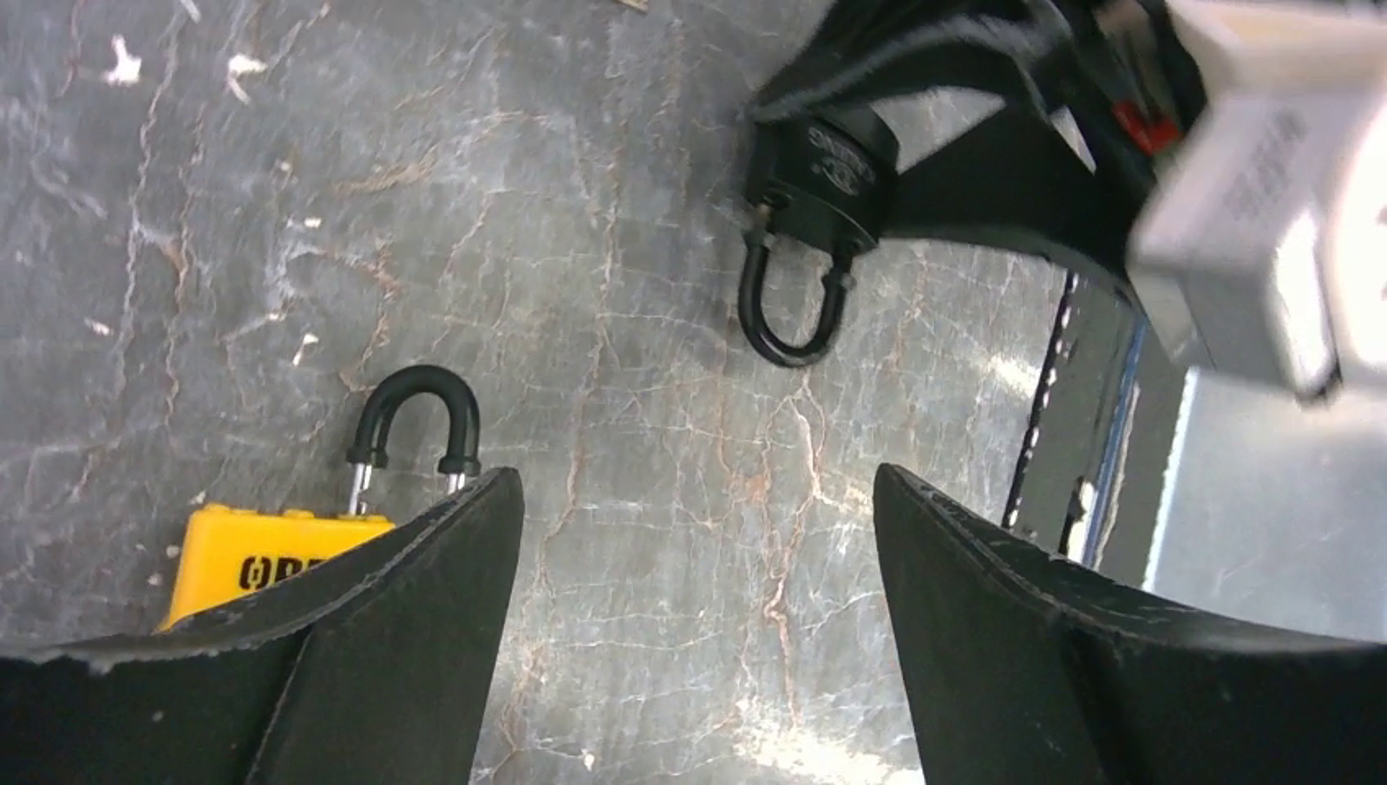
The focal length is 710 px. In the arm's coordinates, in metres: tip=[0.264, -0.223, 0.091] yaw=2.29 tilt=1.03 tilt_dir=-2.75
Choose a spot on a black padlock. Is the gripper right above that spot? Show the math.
Black padlock: at (821, 175)
Spot straight below the gripper: (572, 470)
Error right in the picture ≈ 0.077 m
Error up in the picture ≈ 0.099 m
Picture right, in the arm's axes = (cos(yaw), sin(yaw)) = (cos(2.29), sin(2.29)) = (-0.659, 0.752)
Picture up, in the arm's axes = (-sin(yaw), cos(yaw)) = (-0.752, -0.659)
Move = error right × picture right + error up × picture up = 0.077 × (-0.659, 0.752) + 0.099 × (-0.752, -0.659) = (-0.125, -0.007) m
Goal = tip + move = (0.264, -0.223) + (-0.125, -0.007) = (0.139, -0.230) m
Length of the move = √((-0.125)² + (-0.007)²) = 0.125 m
Lined up (within 0.02 m)? 0.125 ≥ 0.02, so no
